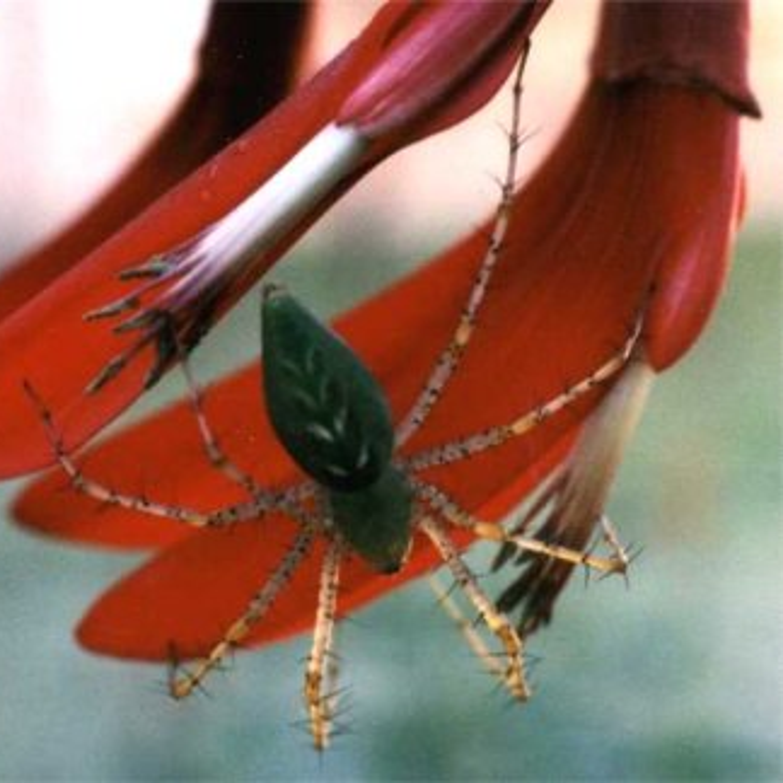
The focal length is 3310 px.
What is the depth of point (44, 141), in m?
0.208
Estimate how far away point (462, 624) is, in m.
0.203
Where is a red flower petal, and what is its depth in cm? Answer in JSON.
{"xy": [409, 322], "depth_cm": 19.2}
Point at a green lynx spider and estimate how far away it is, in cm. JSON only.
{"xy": [363, 479], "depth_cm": 18.6}
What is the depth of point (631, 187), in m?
0.186
